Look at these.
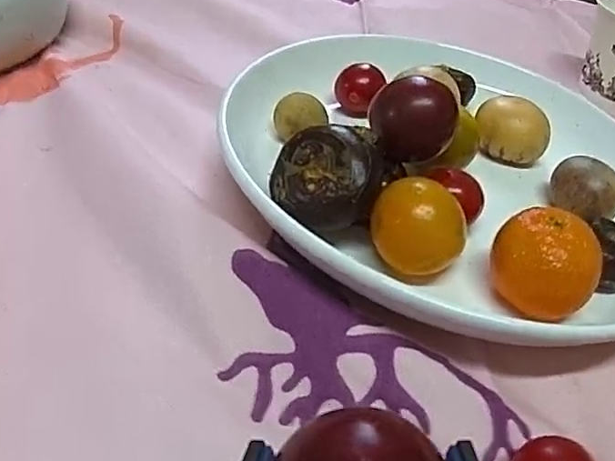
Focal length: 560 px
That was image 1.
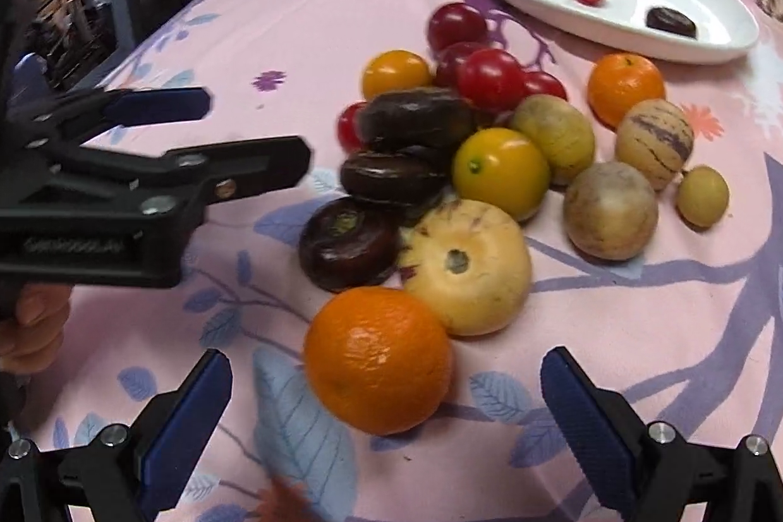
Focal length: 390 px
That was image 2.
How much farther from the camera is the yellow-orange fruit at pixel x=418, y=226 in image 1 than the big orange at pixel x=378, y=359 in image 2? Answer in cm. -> 10.4 centimetres
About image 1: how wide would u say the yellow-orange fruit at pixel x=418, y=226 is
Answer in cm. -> About 3.7 centimetres
